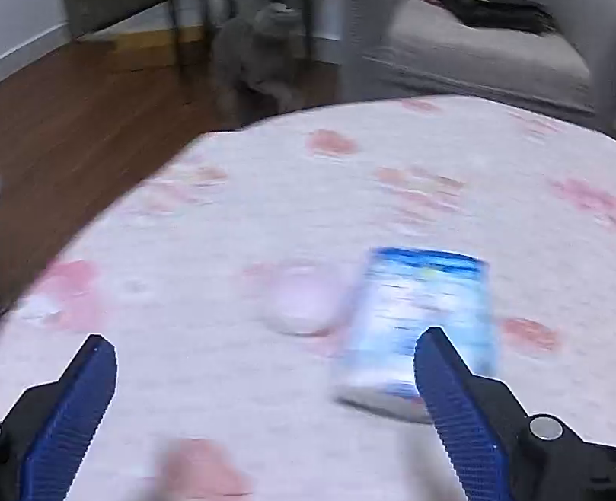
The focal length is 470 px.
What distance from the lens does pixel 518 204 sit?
0.25 meters

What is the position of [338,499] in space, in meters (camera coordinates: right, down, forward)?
(0.012, 0.084, 0.141)

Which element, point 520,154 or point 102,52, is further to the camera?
point 102,52

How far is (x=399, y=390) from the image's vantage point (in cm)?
15.5

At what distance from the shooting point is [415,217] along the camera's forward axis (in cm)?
24.2

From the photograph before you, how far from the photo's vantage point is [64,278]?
0.20m

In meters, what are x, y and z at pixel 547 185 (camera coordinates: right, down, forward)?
(0.152, -0.038, 0.267)

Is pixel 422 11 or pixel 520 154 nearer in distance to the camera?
pixel 520 154

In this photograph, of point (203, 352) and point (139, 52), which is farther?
point (139, 52)

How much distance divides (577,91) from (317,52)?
102.1 centimetres

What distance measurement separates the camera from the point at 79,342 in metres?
0.18

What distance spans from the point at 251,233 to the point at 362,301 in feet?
0.25

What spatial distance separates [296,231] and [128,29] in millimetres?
2233

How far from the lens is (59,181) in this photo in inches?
43.61

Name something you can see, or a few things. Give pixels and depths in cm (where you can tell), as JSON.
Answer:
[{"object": "pink-flowered cloth", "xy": [608, 245], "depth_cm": 22.9}, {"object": "small white round lid", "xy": [301, 302], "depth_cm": 20.1}, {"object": "blue-and-white packet", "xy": [413, 327]}]

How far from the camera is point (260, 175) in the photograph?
0.26 metres

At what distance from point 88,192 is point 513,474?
118.0 centimetres

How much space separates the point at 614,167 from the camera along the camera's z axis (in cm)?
28.6
